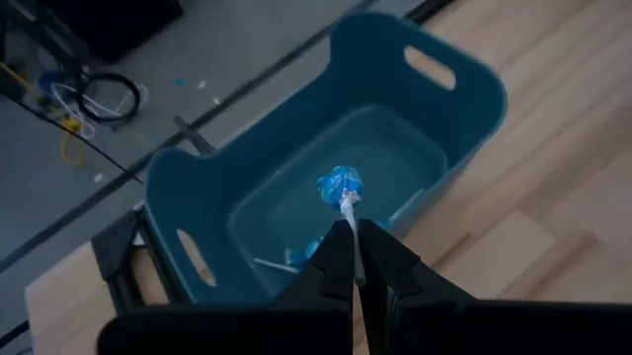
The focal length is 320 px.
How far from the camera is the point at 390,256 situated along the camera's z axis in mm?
77

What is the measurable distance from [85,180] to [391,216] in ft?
6.119

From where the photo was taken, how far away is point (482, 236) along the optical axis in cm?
30.2

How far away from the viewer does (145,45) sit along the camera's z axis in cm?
208.7

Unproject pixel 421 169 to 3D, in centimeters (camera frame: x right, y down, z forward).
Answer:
(11.1, -1.2, 34.3)

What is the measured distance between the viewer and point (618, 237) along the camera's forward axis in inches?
10.88

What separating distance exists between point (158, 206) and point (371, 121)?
248mm

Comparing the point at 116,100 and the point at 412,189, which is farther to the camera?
the point at 116,100

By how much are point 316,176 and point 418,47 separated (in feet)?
0.551

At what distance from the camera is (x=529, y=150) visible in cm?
32.8

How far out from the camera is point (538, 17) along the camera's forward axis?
1.314 feet

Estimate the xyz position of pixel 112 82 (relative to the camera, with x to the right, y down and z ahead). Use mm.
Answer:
(-1281, -611, 1968)

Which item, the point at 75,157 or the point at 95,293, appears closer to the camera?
the point at 95,293

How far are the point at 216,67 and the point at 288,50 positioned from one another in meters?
0.433

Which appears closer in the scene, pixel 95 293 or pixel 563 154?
pixel 563 154

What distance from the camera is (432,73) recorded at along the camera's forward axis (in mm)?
400

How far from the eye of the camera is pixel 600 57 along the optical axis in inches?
14.02

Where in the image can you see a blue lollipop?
(340, 184)
